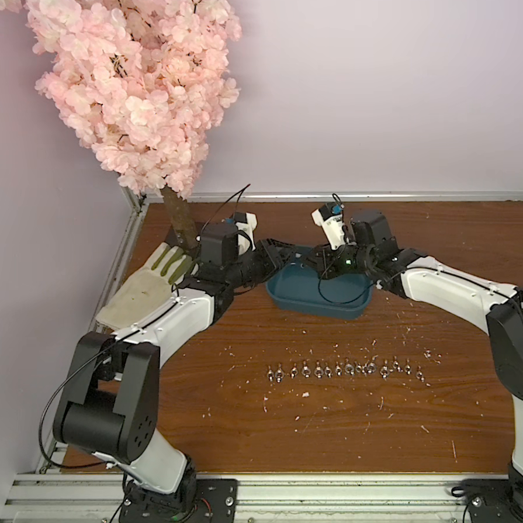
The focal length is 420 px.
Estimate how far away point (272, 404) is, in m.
0.865
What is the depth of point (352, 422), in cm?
84.1
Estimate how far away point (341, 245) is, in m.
0.835
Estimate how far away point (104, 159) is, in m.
0.706
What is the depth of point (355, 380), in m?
0.889
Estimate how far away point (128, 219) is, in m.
1.258
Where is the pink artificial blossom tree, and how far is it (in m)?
(143, 75), 0.730 m
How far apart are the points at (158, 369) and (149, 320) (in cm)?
8.3
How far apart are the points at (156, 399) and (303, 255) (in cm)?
45.8
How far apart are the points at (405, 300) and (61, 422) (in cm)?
49.9
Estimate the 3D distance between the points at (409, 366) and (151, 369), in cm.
59.6
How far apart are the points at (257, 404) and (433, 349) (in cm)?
39.8
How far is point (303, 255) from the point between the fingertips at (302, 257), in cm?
1.1
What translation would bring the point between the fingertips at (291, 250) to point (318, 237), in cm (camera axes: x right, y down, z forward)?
5.6, -2.9, -5.0
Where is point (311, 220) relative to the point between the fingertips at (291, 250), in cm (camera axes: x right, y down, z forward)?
4.2, -6.3, -4.2
